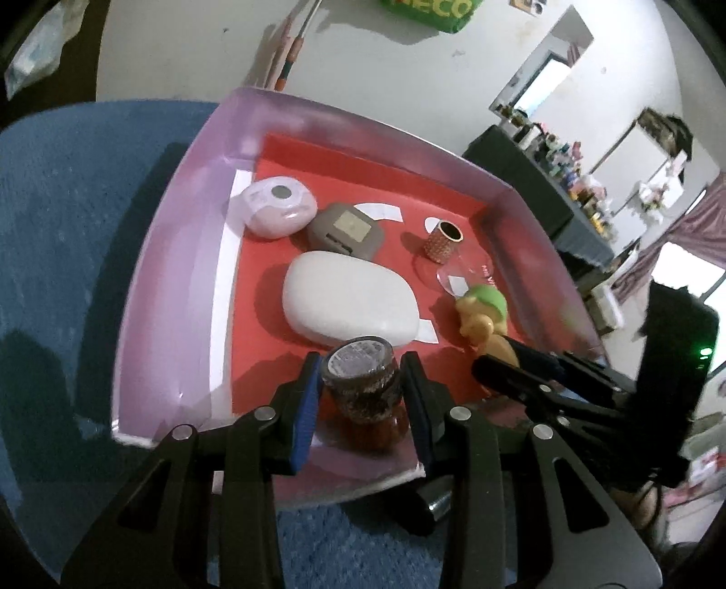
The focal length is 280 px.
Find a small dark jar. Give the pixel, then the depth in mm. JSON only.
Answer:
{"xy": [361, 385], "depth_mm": 102}

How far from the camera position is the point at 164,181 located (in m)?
0.161

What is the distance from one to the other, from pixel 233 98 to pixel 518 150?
53.53 inches

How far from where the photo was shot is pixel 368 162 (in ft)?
0.765

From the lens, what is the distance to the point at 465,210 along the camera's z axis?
0.983ft

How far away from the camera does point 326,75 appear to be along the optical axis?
33.24 inches

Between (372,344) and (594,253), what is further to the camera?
(594,253)

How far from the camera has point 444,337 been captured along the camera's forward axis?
0.647 ft

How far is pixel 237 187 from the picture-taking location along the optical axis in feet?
0.622

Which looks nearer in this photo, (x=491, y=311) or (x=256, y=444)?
(x=256, y=444)

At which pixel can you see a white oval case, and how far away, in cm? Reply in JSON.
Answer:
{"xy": [345, 304], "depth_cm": 14.0}

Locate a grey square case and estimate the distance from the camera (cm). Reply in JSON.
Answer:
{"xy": [347, 229], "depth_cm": 18.6}

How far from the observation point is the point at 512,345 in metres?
0.177

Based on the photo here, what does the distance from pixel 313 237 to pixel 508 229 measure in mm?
240

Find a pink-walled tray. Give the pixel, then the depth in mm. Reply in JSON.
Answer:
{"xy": [173, 290], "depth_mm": 115}

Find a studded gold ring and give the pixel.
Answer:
[443,240]

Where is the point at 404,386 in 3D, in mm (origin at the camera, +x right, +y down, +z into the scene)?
(17, 37, 103)

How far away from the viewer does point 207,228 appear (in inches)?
6.22

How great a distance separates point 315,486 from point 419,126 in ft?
4.569

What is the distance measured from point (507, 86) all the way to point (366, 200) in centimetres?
141.6

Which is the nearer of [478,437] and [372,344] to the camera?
[478,437]

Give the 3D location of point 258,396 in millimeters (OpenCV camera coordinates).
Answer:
(-48, 51, 120)

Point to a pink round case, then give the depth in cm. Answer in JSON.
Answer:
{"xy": [279, 206], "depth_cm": 16.4}
